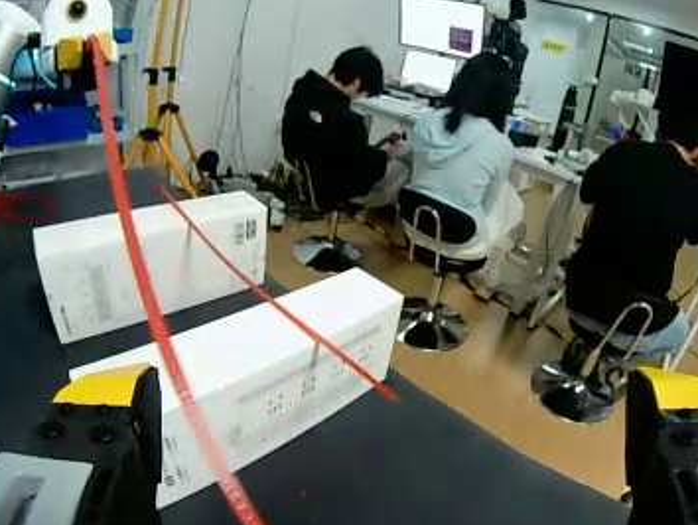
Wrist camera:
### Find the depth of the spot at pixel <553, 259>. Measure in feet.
6.0 feet

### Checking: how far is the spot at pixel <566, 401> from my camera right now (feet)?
4.6 feet

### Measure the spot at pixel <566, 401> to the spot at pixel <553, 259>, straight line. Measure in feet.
2.4 feet

